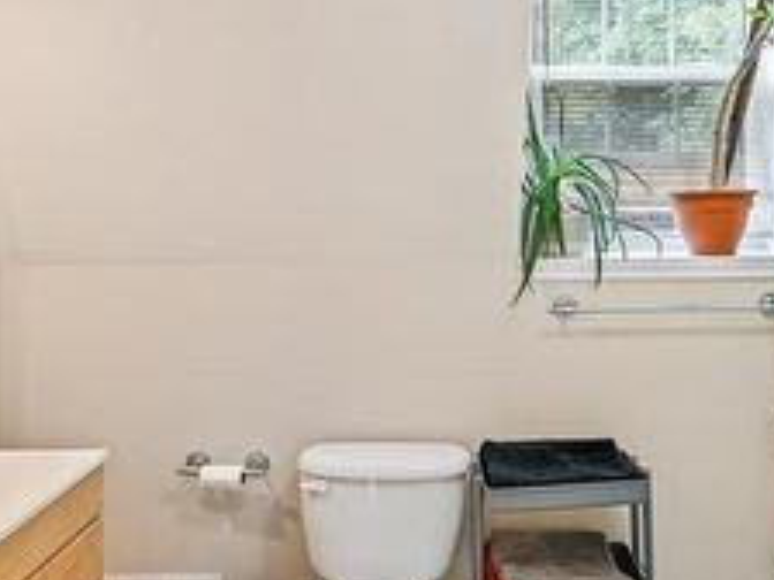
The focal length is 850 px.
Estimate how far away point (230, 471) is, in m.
2.373
